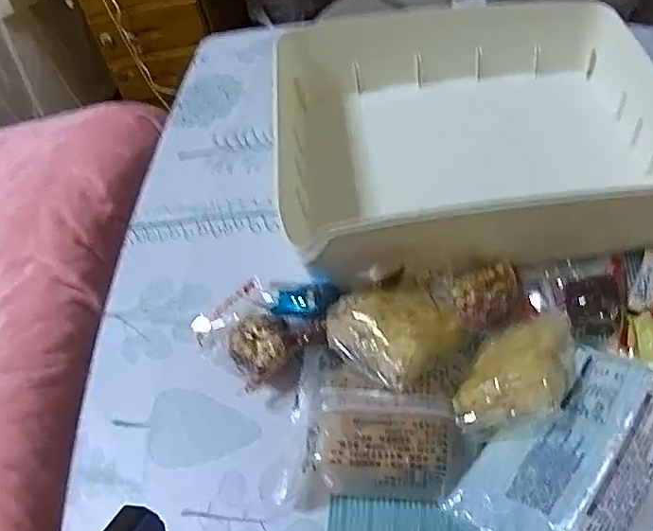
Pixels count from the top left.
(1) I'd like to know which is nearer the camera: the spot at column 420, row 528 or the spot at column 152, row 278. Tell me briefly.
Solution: The spot at column 420, row 528.
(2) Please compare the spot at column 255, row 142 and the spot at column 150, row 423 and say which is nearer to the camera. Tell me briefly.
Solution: Should be the spot at column 150, row 423.
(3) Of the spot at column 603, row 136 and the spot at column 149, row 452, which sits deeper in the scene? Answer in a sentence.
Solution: That's the spot at column 603, row 136.
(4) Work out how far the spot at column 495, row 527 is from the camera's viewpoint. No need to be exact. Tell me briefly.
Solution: 28cm from the camera.
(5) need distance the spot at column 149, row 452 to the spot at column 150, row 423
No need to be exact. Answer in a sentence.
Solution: That's roughly 2cm.
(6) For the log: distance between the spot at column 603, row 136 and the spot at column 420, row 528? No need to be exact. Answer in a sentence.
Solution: That's roughly 38cm.
